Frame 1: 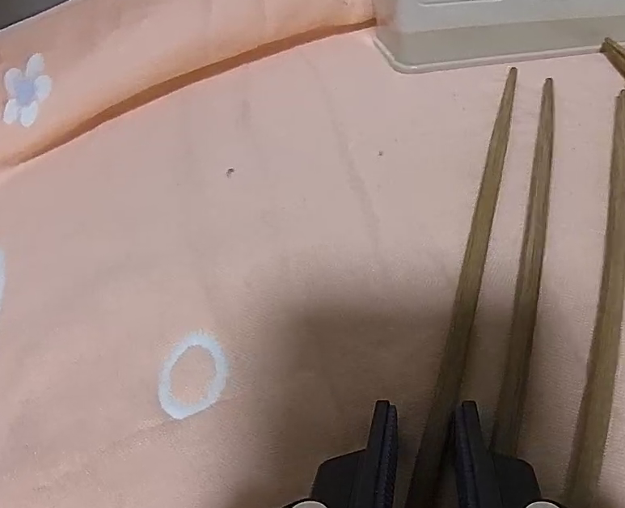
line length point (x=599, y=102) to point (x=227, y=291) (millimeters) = 193
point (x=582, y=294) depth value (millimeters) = 136
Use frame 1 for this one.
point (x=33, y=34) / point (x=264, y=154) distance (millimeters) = 198
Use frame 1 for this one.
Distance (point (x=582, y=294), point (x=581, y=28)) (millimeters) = 190
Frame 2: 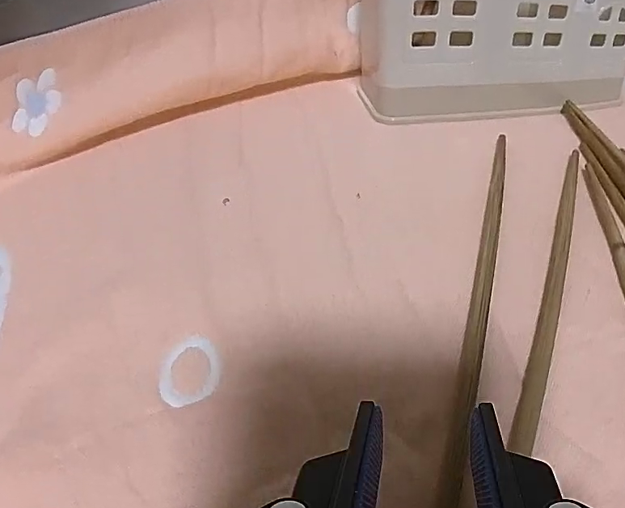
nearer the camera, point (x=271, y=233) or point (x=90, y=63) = point (x=271, y=233)
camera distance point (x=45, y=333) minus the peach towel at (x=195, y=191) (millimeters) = -60
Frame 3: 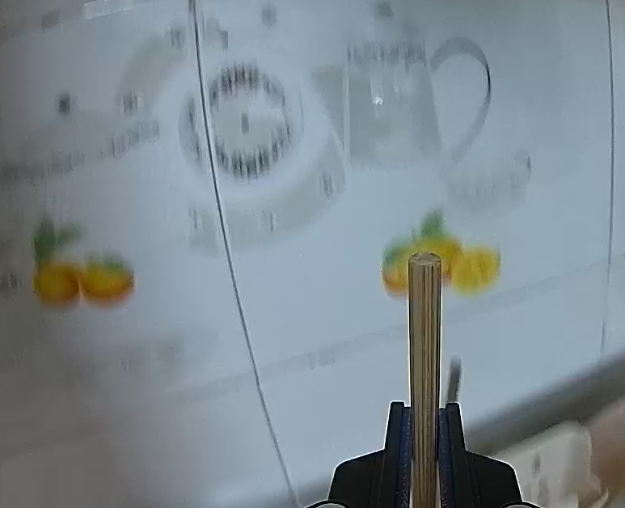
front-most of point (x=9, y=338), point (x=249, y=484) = point (x=9, y=338)
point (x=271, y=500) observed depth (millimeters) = 357
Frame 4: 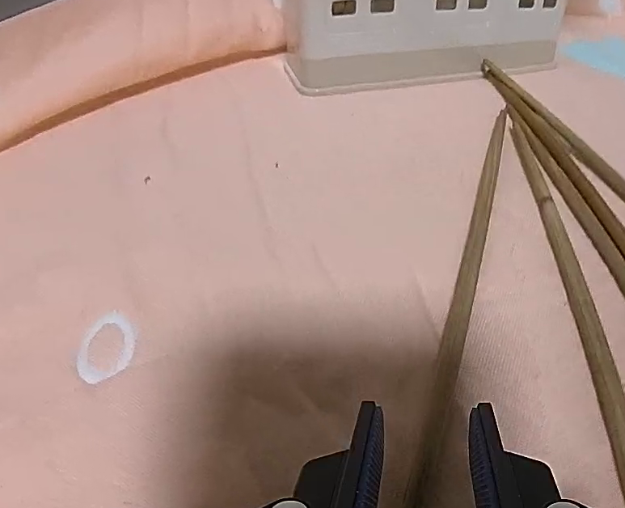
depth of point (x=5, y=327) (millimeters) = 179
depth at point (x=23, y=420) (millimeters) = 148
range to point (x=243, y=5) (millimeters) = 311
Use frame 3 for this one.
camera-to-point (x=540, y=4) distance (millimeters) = 318
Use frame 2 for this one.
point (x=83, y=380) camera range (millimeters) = 176
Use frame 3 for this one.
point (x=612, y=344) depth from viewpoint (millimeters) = 437
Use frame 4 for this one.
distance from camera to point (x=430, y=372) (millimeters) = 148
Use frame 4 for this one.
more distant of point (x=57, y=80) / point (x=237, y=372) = point (x=57, y=80)
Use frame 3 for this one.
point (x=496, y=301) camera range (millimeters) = 374
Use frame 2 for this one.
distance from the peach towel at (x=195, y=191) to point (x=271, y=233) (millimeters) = 60
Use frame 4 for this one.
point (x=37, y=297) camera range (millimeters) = 189
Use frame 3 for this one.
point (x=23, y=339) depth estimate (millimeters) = 276
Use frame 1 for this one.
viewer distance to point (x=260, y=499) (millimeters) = 117
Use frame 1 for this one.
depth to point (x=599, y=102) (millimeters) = 207
